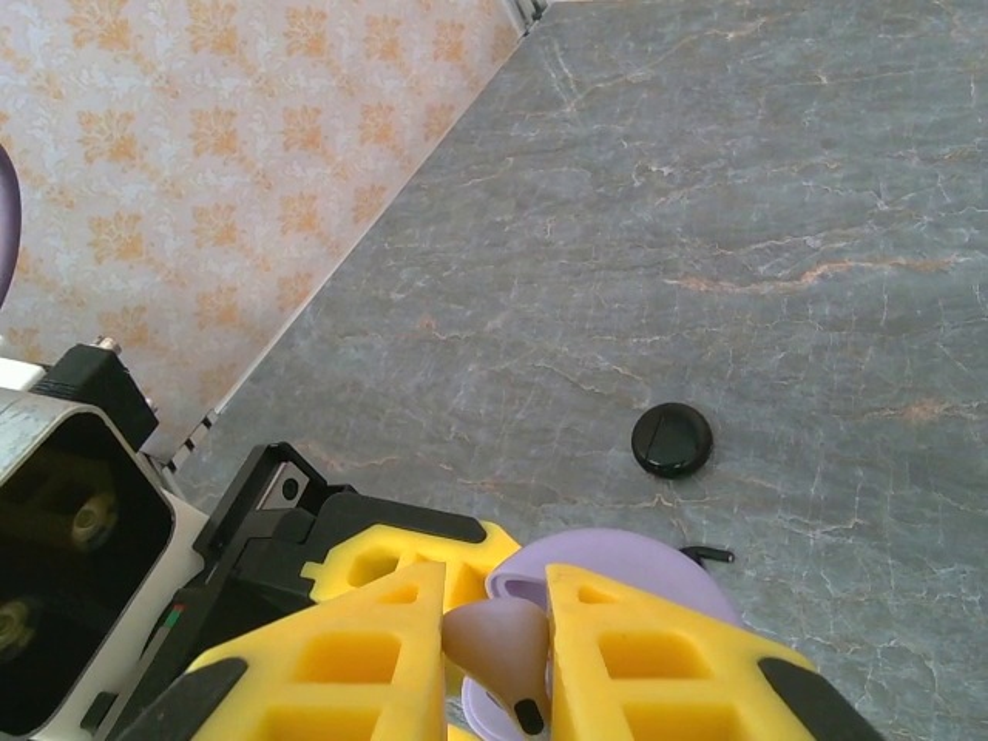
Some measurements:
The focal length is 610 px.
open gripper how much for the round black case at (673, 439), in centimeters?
Just about 4.8 cm.
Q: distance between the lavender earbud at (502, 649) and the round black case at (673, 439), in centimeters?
Just about 30.2 cm.
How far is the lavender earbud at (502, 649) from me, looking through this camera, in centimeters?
Maybe 8.6 cm.
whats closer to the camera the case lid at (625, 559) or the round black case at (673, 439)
The case lid, I think.
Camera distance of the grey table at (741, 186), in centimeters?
Approximately 46.5 cm.
